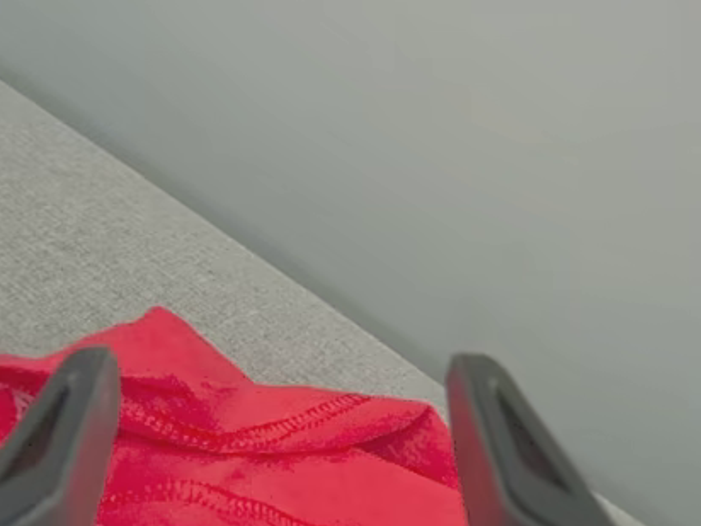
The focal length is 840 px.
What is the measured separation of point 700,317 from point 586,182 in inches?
3.36

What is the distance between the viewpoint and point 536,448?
9.0 centimetres

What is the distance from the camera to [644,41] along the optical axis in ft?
1.261

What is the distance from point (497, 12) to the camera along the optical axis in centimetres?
41.6

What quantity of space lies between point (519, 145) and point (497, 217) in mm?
44

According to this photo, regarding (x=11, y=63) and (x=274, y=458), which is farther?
(x=11, y=63)

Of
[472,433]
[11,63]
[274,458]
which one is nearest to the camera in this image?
[472,433]

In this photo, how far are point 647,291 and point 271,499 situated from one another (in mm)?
290

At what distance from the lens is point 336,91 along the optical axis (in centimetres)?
49.2

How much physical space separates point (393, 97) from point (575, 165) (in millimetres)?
106

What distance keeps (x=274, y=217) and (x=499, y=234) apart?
0.162 meters

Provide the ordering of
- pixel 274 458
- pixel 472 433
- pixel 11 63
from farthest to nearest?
pixel 11 63 > pixel 274 458 > pixel 472 433

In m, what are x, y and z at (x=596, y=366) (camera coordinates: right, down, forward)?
(0.133, 0.057, 0.473)

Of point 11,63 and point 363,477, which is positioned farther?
point 11,63

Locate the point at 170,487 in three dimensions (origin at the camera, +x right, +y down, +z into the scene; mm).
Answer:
(-43, 53, 193)

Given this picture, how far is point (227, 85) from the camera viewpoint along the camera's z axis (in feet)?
1.770

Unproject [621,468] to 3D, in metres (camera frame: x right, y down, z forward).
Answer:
(0.152, 0.118, 0.490)

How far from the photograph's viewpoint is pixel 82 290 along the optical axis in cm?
26.9

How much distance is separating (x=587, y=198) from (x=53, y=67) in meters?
0.426

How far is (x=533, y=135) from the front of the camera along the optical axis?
0.435 meters

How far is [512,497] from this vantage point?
0.272 feet

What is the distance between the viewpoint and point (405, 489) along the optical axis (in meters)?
0.224

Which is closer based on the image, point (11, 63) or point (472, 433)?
point (472, 433)
